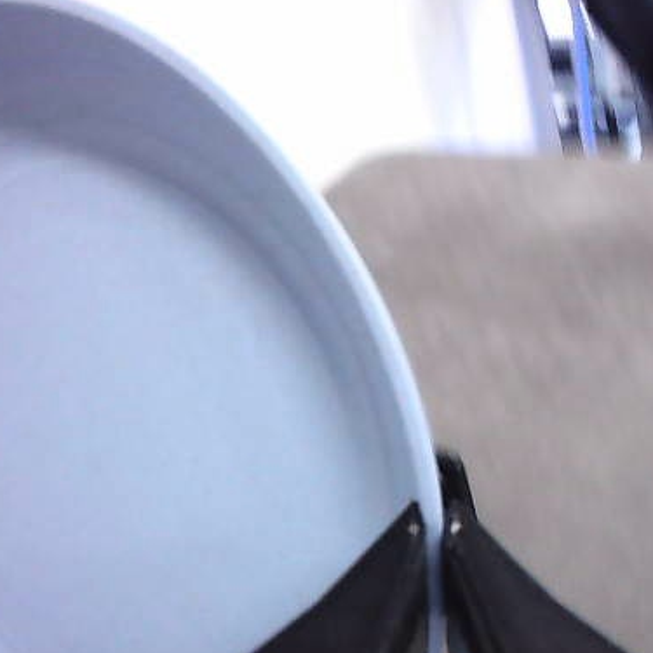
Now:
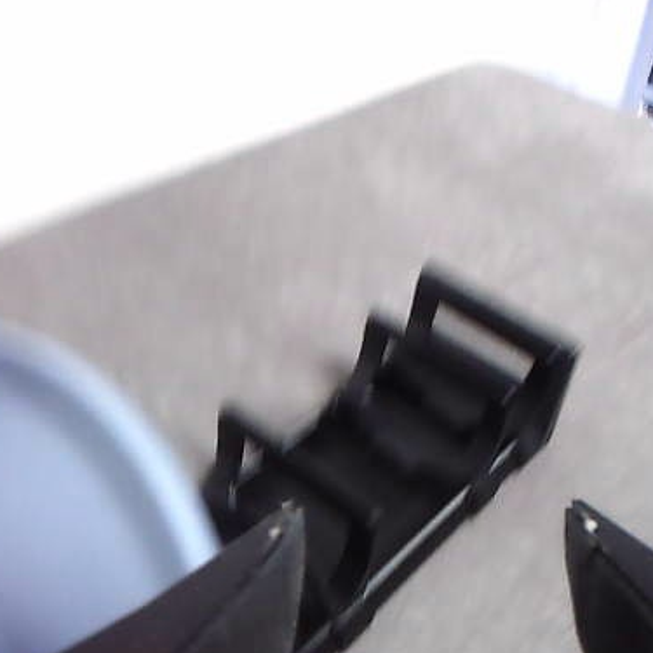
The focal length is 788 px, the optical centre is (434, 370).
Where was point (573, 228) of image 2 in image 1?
[474, 300]
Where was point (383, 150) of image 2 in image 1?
hidden
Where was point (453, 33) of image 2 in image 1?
[323, 147]
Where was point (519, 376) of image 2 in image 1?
hidden
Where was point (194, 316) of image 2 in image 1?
hidden
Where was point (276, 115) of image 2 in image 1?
hidden
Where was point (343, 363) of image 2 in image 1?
hidden
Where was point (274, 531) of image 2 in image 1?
on the gripper
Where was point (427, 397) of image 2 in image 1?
hidden
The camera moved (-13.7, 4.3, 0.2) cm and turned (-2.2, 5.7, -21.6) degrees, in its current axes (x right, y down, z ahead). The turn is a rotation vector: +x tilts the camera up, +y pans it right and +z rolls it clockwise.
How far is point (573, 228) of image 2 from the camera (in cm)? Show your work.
In image 1: (474, 300)
Lens distortion: small
Without the rotation = (474, 300) rotated by (2.2, -5.7, 21.6) degrees = (426, 275)
Parallax in x = 426 − 573 = -147 px
Pixels from centre = 426 − 434 = -8 px
Depth = (focal length × move right − pixels from centre × move ahead) ÷ parallax = (788 × (-13.7) − (-8) × 0.2) ÷ (-147) = (-10795.6 − (-1.6)) ÷ (-147) = -10794 ÷ (-147) = 73.4 cm
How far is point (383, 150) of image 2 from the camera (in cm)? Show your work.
In image 1: hidden, so can't triangulate
Depth ≈ 79.5 cm
